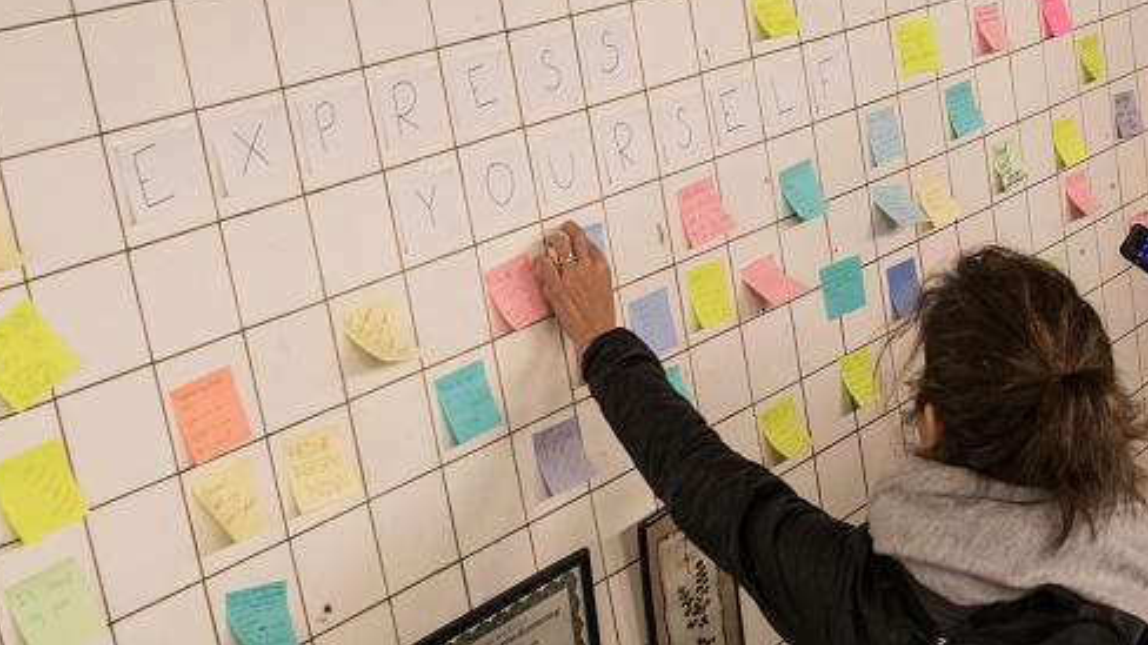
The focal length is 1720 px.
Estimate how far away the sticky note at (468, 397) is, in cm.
220.1
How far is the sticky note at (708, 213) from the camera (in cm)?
252.5
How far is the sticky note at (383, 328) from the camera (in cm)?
208.0
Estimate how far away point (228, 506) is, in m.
1.93
